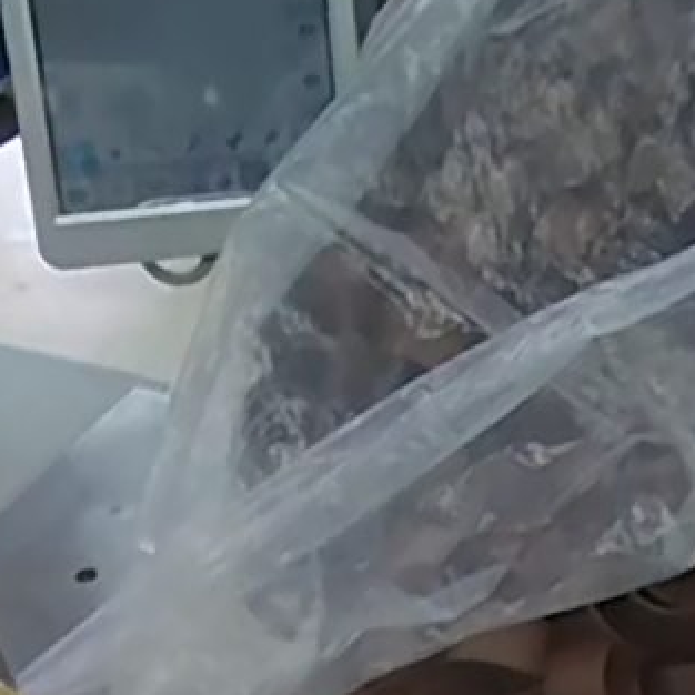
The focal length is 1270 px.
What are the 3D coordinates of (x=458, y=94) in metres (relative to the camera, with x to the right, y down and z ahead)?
(0.033, -0.075, 0.375)

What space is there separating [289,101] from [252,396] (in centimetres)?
21.9

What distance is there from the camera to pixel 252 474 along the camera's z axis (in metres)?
0.356

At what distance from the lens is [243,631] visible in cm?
30.7

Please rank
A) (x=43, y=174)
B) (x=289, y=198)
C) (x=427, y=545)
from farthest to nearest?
(x=43, y=174)
(x=289, y=198)
(x=427, y=545)

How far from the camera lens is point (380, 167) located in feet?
1.200

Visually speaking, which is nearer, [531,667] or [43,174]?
[531,667]

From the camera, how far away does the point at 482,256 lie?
1.202 ft

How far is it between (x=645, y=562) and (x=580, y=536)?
0.026 metres

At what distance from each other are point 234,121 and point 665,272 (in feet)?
1.001

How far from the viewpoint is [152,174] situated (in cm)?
54.4

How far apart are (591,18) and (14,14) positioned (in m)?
0.265

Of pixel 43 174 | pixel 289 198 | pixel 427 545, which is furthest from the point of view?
pixel 43 174

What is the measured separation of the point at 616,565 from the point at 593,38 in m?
0.154

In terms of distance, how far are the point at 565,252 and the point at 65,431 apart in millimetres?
306

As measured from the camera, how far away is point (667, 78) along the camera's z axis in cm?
36.7

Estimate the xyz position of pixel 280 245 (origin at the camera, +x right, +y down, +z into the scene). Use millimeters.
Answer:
(-19, -28, 350)

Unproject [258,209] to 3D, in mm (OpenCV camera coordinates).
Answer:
(-25, -38, 351)

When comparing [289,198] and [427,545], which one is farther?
[289,198]

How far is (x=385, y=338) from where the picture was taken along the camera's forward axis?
0.342 meters

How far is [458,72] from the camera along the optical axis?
1.230 feet

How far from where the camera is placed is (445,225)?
0.366 m

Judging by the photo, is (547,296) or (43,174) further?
(43,174)
